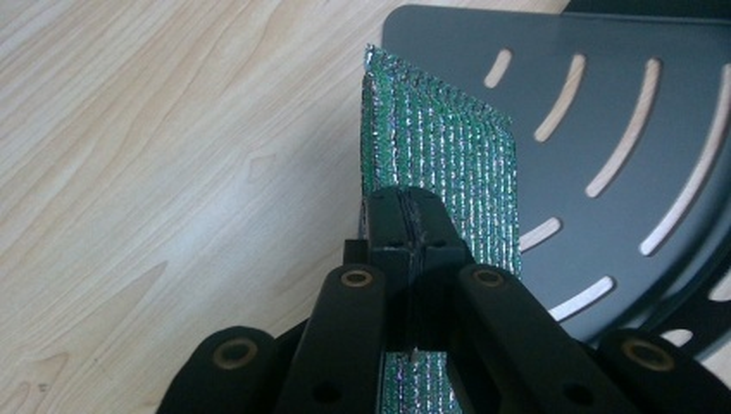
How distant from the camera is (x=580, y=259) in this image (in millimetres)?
195

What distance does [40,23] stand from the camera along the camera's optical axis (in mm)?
225

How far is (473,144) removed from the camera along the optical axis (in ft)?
0.508

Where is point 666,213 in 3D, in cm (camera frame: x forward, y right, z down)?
(19.5, 15.8, 0.3)

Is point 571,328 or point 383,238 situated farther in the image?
point 571,328

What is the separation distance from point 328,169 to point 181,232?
0.089 m

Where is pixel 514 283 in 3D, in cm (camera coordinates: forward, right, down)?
(7.3, 2.9, 1.5)

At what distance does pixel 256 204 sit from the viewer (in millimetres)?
207

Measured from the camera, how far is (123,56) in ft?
0.722

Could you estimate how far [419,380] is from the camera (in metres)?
0.101

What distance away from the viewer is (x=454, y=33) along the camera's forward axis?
211mm

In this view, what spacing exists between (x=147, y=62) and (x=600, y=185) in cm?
26.5

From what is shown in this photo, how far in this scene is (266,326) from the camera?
0.655ft

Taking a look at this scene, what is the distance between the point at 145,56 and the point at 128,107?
3.3 centimetres

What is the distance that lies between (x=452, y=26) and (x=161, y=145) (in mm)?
179

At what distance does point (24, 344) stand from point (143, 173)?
0.113 metres

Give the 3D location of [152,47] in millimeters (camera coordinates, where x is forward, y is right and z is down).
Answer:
(220, -126, -95)

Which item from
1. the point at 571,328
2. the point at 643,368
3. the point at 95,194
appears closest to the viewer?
the point at 643,368

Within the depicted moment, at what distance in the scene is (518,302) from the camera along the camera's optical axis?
0.221 ft

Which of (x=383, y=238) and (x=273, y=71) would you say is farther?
(x=273, y=71)

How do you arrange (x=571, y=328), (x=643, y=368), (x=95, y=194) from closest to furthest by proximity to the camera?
(x=643, y=368), (x=571, y=328), (x=95, y=194)

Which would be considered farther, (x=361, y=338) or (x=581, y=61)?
(x=581, y=61)

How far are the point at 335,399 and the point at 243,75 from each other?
206mm
